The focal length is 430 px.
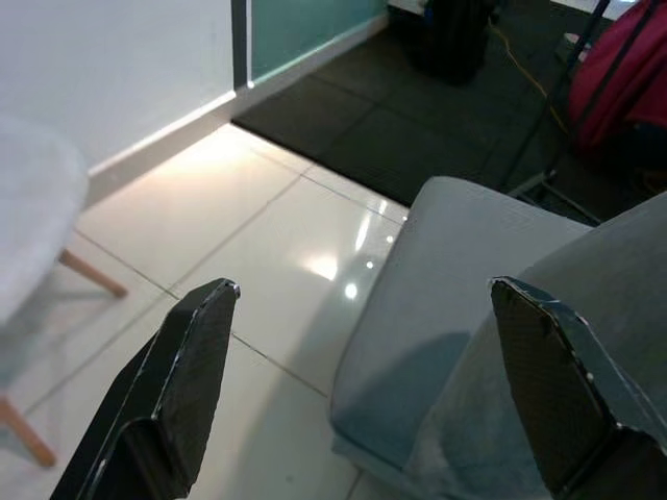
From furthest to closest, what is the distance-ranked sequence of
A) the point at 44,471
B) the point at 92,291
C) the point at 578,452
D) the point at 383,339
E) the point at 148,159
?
1. the point at 148,159
2. the point at 92,291
3. the point at 44,471
4. the point at 383,339
5. the point at 578,452

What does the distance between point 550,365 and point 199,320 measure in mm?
69

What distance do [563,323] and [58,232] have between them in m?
0.673

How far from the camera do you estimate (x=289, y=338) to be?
96.5cm

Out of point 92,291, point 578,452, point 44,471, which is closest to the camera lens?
point 578,452

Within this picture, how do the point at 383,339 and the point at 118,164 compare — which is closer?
the point at 383,339

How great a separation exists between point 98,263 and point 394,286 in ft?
2.500

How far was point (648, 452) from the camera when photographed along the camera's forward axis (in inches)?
2.49

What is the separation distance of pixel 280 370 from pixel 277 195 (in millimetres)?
547

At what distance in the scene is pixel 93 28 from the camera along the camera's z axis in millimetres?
901

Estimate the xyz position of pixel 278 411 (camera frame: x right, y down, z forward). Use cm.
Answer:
(-11.6, 33.1, 86.3)

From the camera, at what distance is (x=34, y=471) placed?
735 mm

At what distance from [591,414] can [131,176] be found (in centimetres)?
131.0

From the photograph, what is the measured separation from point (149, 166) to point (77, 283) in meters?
0.417

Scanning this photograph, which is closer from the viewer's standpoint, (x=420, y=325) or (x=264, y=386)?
(x=420, y=325)

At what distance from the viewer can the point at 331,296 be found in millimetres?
1054

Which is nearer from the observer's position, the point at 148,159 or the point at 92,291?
the point at 92,291

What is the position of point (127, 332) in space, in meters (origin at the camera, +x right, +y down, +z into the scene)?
(-0.447, 0.183, 0.916)

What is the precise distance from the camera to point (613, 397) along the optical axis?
0.068 m

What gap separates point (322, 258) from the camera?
1127 millimetres

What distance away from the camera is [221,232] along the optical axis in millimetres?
1140

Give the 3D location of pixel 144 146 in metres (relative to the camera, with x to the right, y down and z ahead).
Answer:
(-0.534, -0.282, 1.191)

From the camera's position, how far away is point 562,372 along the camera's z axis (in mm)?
78
